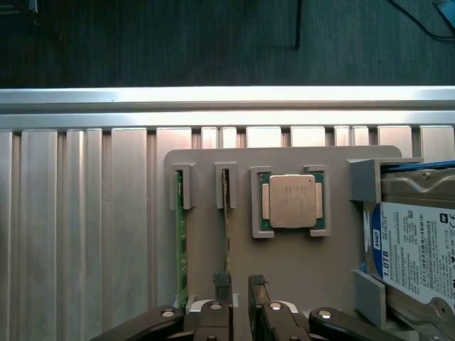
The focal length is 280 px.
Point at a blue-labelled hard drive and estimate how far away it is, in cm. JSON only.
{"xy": [419, 248], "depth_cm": 16.9}
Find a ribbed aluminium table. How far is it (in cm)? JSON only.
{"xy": [78, 234], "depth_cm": 24.4}
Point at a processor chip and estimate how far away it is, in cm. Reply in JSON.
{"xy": [291, 201], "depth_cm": 22.7}
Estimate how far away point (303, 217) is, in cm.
22.6
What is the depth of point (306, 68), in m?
1.13
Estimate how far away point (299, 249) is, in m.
0.24
